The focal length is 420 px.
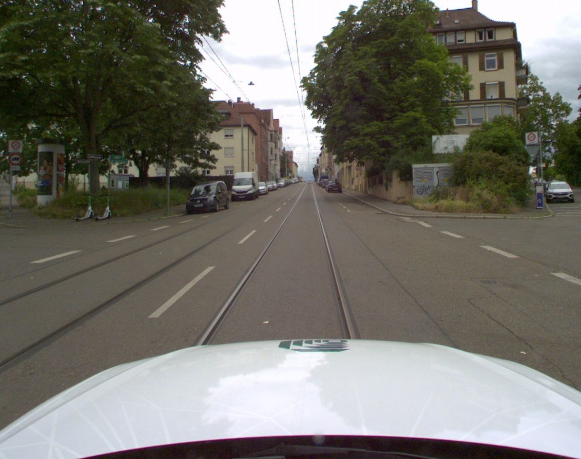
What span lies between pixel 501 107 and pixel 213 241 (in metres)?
37.5

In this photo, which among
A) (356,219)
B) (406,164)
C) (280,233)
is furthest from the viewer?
(406,164)

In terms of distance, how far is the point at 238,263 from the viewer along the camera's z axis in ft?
27.2

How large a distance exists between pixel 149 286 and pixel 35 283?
78.1 inches

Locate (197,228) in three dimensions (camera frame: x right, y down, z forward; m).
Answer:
(-3.20, -0.08, 14.93)

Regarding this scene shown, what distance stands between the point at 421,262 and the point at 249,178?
32.3 metres

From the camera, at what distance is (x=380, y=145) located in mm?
30848

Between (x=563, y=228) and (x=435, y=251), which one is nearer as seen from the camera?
(x=435, y=251)

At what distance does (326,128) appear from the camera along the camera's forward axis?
37681 mm

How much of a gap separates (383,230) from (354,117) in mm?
19700

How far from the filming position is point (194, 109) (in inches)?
968

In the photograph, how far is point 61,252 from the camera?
10316 mm

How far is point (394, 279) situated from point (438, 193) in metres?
17.0

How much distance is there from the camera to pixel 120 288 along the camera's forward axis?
656 cm

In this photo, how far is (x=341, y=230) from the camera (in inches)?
540

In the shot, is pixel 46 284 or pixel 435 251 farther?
pixel 435 251

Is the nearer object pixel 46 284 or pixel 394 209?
pixel 46 284

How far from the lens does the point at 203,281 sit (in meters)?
6.86

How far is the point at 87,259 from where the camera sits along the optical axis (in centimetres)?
908

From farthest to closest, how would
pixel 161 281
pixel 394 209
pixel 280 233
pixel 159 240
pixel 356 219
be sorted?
pixel 394 209
pixel 356 219
pixel 280 233
pixel 159 240
pixel 161 281

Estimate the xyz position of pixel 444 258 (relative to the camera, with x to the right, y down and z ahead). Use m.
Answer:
(3.11, 0.57, 8.44)

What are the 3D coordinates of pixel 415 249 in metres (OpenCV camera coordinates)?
(2.87, 0.43, 9.57)

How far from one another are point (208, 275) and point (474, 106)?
131 feet
